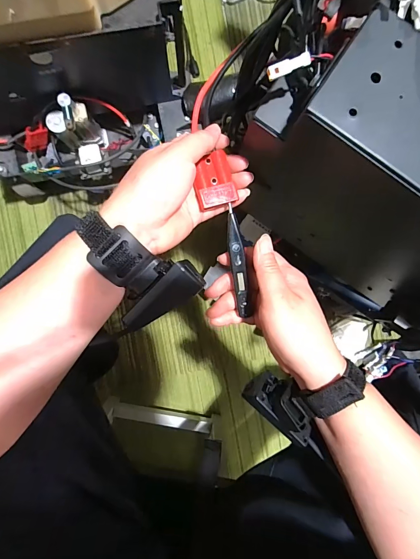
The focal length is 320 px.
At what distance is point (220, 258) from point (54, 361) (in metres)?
0.167

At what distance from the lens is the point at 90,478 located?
1.188ft

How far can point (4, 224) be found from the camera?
0.777m

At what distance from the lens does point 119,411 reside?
746 mm

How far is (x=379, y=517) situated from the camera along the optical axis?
10.37 inches

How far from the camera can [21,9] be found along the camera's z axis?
33.0 centimetres

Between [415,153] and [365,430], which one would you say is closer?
[415,153]

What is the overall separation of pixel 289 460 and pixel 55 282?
36.7 centimetres

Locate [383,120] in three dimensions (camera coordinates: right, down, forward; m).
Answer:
(0.105, -0.096, 0.190)

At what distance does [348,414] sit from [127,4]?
529 mm

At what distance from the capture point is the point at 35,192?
0.708 metres

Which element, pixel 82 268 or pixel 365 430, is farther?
pixel 365 430

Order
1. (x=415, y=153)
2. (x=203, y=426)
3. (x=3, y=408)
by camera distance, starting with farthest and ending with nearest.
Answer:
(x=203, y=426) > (x=3, y=408) > (x=415, y=153)

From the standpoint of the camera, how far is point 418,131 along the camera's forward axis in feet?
0.634

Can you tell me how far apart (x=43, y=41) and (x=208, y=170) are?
11.78 inches

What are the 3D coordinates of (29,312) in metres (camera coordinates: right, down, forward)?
(-0.122, 0.023, 0.217)

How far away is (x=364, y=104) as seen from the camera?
0.188m

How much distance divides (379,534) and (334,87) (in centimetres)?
34.4

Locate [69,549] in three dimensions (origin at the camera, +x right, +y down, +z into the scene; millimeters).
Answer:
(-142, 271, 326)

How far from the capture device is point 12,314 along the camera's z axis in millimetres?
215

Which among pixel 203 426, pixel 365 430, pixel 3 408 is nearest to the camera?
pixel 3 408

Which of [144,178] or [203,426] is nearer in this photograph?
[144,178]

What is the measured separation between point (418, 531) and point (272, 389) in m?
0.145
